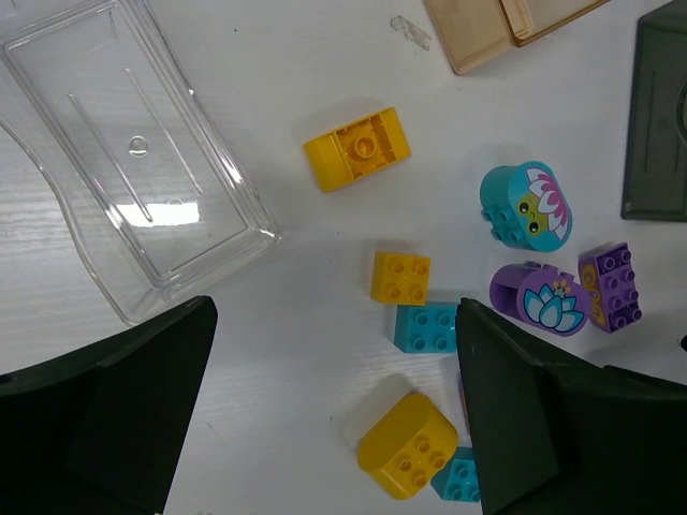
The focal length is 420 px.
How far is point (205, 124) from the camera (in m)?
0.242
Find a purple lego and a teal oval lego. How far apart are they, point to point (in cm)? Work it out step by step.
Purple lego: pixel (535, 294), depth ≈ 27.9 cm
Teal oval lego: pixel (526, 208), depth ≈ 27.0 cm
Difference across the image ≈ 5.7 cm
Depth difference = 27.9 - 27.0 = 0.9 cm
Straight-line distance = √(difference across the image² + depth difference²) = √(5.7² + 0.9²) = 5.8 cm
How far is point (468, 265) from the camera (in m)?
0.298
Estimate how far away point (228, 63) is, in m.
0.242
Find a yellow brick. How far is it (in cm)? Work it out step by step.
Position in the image: (411, 444)
Edge pixels: (376, 480), (442, 414)
Size in the image = √((442 - 376)² + (480 - 414)²) = 93 px
Actual size ≈ 5.8 cm
Depth = focal length · actual size / size in the image = 420 · 5.8 / 93 = 26.2 cm
